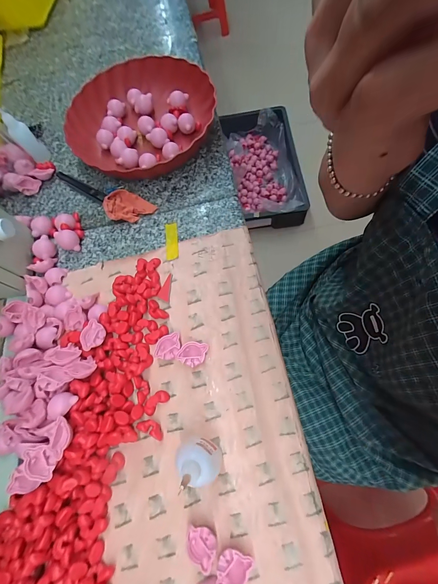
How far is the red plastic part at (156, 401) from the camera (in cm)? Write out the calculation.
Edge pixels: (144, 412), (167, 392)
True span ≈ 3.5 cm
Span in the image = √((167 - 144)² + (412 - 392)²) = 30 px
Focal length ≈ 270 px
Depth = focal length · true span / span in the image = 270 · 3.5 / 30 = 31.5 cm
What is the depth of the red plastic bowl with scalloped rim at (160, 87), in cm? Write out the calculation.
Edge pixels: (65, 117), (214, 117)
True span ≈ 25.2 cm
Span in the image = 214 - 65 = 149 px
Depth = focal length · true span / span in the image = 270 · 25.2 / 149 = 45.7 cm
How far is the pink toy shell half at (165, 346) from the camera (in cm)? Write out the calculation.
Edge pixels: (171, 333), (171, 360)
True span ≈ 3.3 cm
Span in the image = 360 - 333 = 27 px
Depth = focal length · true span / span in the image = 270 · 3.3 / 27 = 33.0 cm
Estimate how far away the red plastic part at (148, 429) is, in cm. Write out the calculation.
Edge pixels: (136, 424), (162, 437)
True span ≈ 3.2 cm
Span in the image = √((162 - 136)² + (437 - 424)²) = 29 px
Depth = focal length · true span / span in the image = 270 · 3.2 / 29 = 29.8 cm
